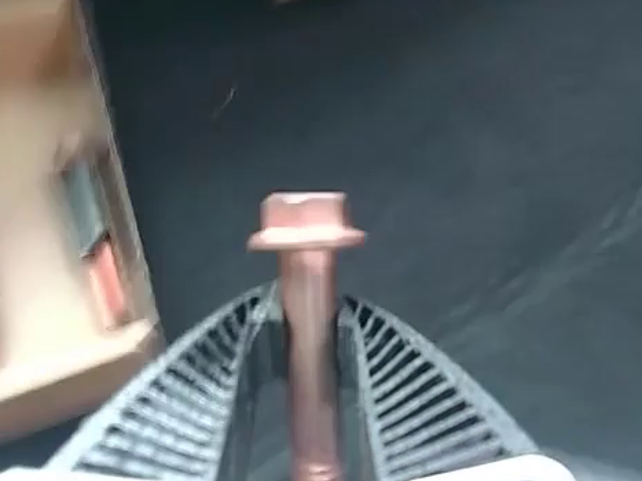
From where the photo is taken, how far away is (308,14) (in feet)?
0.851

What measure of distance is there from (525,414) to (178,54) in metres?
0.185

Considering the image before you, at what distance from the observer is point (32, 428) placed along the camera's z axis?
0.194m

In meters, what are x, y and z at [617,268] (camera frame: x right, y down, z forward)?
(0.110, 0.010, 0.228)

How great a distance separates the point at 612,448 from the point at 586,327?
1.56 inches

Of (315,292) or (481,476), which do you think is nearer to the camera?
(481,476)

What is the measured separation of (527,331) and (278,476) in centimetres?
9.5

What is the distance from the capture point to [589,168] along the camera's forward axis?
24.2 centimetres

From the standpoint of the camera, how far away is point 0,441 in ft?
0.637

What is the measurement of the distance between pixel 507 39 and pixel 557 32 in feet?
0.077

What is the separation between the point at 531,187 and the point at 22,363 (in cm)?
18.6

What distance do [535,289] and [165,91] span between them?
0.157 meters

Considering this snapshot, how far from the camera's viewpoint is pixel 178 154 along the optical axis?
23.1 cm

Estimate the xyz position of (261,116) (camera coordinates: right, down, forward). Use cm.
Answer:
(-2.3, -4.8, 23.9)

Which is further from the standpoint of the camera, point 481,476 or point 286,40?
point 286,40

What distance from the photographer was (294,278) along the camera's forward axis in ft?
0.356

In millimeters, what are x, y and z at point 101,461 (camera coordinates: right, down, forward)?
(-27, 27, 82)

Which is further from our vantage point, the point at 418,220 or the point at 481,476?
the point at 418,220

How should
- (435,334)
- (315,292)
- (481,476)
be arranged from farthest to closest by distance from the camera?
(435,334), (315,292), (481,476)

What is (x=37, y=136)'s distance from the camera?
230mm

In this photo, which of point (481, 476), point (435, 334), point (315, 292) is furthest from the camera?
point (435, 334)

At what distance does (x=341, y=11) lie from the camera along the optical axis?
26.2 centimetres

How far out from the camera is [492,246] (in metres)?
0.227
